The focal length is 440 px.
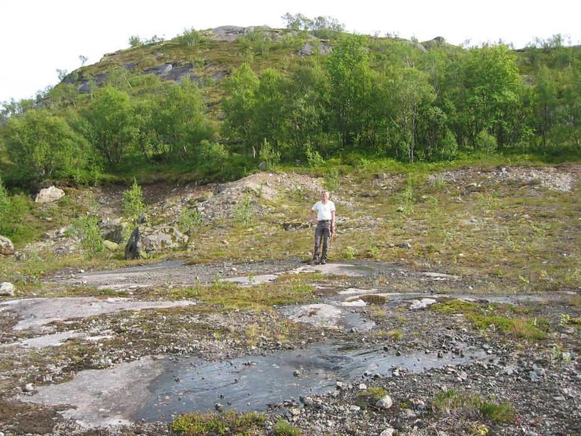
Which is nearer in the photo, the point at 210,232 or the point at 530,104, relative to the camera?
the point at 210,232

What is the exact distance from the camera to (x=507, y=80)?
50.4 m

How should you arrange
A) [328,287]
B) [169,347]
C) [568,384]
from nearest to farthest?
[568,384] < [169,347] < [328,287]

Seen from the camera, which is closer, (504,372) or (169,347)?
(504,372)

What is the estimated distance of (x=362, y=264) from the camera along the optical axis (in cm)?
1896

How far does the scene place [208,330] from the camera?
10.6 metres

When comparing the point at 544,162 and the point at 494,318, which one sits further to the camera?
the point at 544,162

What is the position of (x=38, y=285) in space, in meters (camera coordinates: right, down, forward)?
(-9.47, 2.53, 16.35)

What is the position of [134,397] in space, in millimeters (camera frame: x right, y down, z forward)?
(-2701, 3108, 7580)

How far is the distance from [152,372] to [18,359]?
9.56 ft

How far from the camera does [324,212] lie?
61.7 feet

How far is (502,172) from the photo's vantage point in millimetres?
40025

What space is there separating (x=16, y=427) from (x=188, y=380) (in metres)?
2.81

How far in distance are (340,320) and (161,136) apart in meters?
64.7

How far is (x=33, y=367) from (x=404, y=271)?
512 inches

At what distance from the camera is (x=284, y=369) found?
8656mm

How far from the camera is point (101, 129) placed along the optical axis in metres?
72.3

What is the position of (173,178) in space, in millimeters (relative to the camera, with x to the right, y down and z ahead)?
(-16610, -5581, 62197)

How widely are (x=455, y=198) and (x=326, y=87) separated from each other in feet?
76.7

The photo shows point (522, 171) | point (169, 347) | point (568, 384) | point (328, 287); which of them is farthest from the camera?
point (522, 171)

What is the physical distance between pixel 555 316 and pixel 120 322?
35.8 feet

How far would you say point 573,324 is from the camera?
10244 millimetres

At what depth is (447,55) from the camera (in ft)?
245
